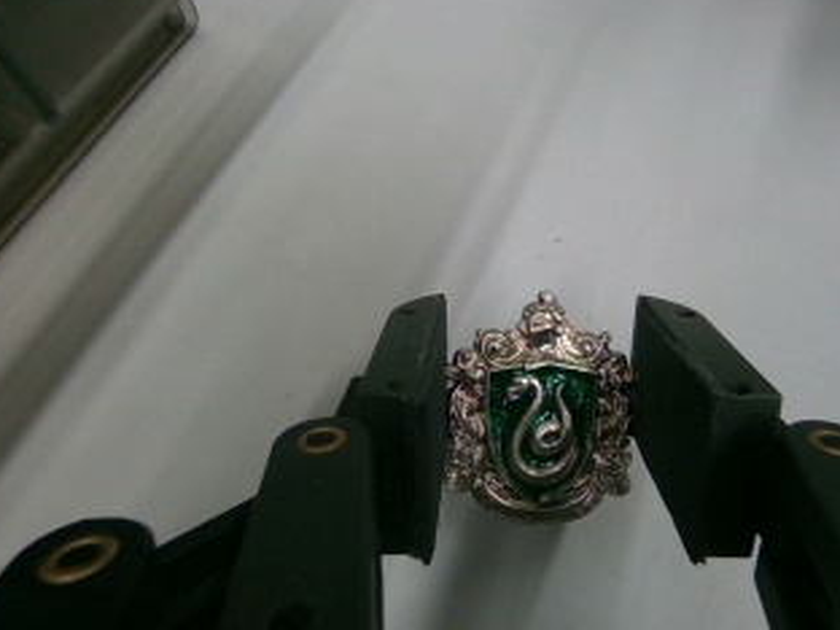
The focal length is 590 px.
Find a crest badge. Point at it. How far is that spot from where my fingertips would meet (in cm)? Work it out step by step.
Where the fingertips would meet: at (539, 346), depth ~ 11.4 cm
Crest badge: at (539, 456), depth ~ 8.4 cm
Forward = object depth - fingertip depth = 8.4 - 11.4 = -3.0 cm
Right of the fingertips ~ -0.2 cm
Down from the fingertips ~ 1.4 cm
Distance = sqrt(forward**2 + right**2 + down**2) = sqrt((-3.0)**2 + (-0.2)**2 + 1.4**2) = 3.3 cm
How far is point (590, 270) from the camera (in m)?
0.147
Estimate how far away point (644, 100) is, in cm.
17.3
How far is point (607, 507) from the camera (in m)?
0.124
